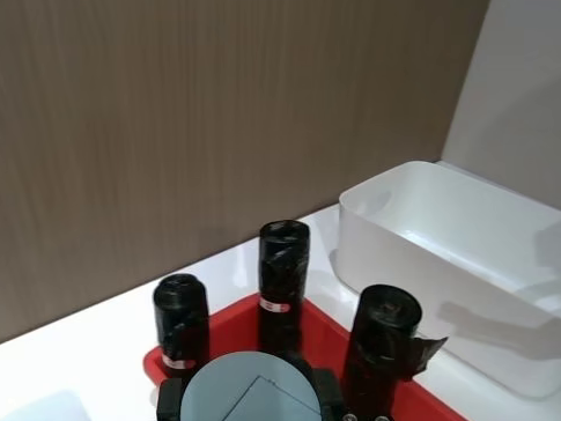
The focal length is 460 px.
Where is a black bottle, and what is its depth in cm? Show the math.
Pixel: (179, 295)
Opposite edges: (158, 329), (208, 323)
Span in pixels = sqrt((208 - 158)^2 + (329 - 323)^2) = 50 px
Physical span ≈ 4.0 cm
Depth = focal length * physical span / span in pixels = 460 * 4.0 / 50 = 36.8 cm
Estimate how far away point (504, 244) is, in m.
0.597
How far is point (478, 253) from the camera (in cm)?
62.9
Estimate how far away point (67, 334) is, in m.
0.537
